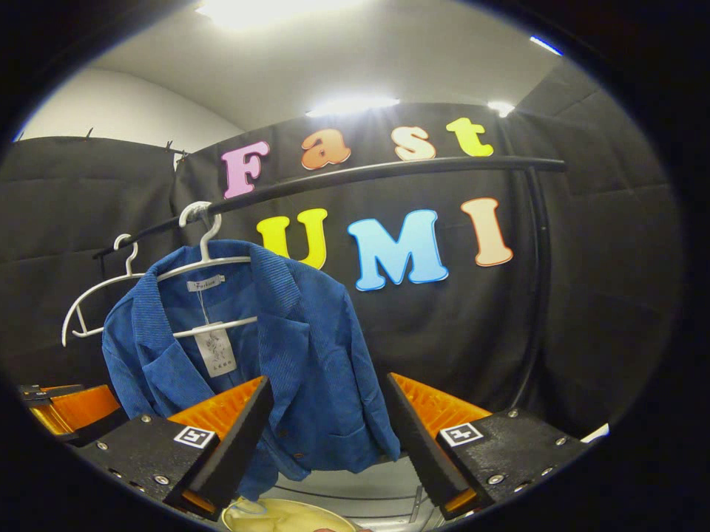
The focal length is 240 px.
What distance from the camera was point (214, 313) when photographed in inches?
11.32

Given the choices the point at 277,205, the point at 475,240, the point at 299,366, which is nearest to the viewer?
the point at 299,366

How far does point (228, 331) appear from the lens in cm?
29.5

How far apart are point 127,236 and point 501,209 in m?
1.25

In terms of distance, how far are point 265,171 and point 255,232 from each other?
34.9 centimetres

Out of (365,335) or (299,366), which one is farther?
(365,335)

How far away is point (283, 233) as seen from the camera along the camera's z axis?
103.2cm

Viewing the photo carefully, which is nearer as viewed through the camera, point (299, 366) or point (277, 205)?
point (299, 366)

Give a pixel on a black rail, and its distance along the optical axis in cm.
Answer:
(387,173), 23.0 cm

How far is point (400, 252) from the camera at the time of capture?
0.94 m

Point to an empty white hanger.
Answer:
[99, 295]

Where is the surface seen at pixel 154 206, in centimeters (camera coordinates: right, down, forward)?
(-105.0, -37.6, 89.1)

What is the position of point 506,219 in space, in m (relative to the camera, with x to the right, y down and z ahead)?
(0.661, -0.231, 0.864)

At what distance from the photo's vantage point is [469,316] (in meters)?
0.88

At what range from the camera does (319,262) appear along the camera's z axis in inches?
40.02

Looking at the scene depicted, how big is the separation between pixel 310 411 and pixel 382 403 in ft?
0.45

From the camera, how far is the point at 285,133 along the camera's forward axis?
1.01 metres

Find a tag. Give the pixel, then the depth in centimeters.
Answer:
[215, 350], 27.4 centimeters

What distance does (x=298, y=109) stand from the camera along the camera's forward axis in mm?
2279

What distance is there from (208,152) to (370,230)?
1058mm

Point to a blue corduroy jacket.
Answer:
[297, 346]
